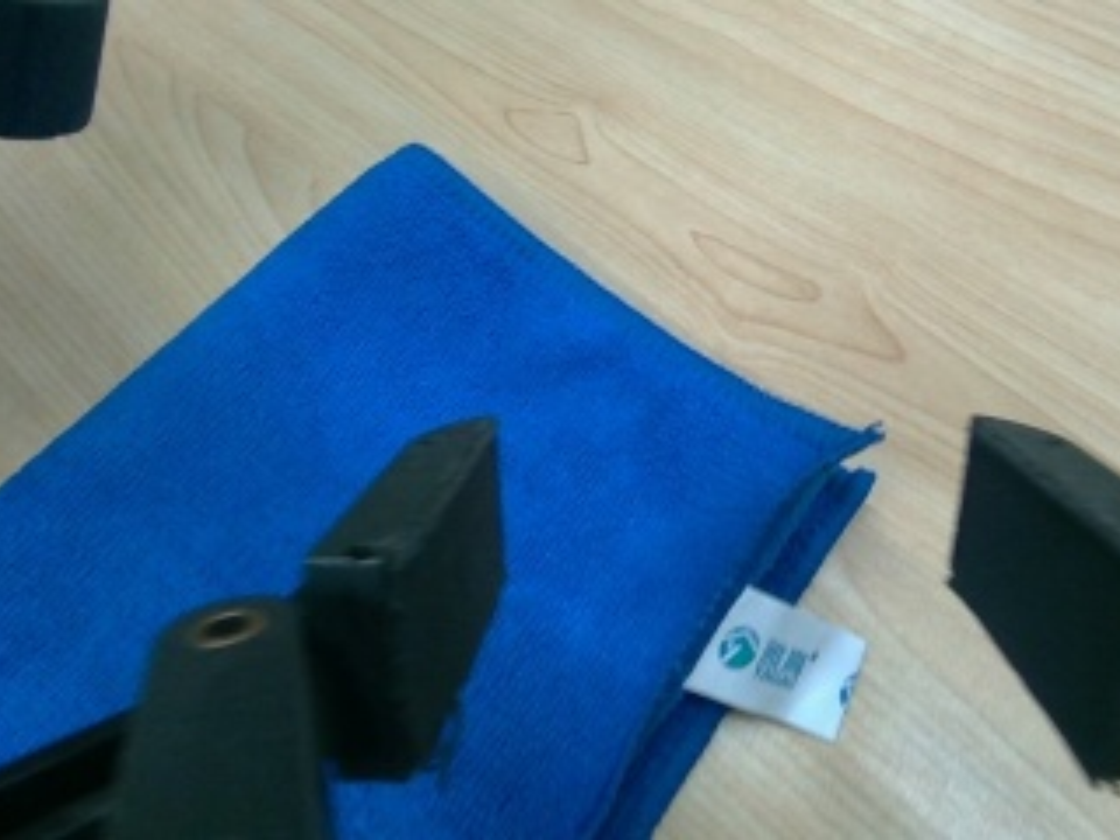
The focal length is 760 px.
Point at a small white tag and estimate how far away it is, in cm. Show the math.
Pixel: (778, 659)
Opposite edges: (760, 711), (800, 610)
Apparent size = √((800 − 760)² + (711 − 610)²) = 109 px
True size ≈ 2.0 cm
Depth = focal length × true size ÷ apparent size = 760 × 2.0 ÷ 109 = 13.9 cm
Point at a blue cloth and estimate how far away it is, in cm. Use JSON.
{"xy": [414, 323], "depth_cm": 17.9}
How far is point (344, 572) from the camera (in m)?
0.066
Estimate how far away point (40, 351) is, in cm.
18.5
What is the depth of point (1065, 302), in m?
0.185
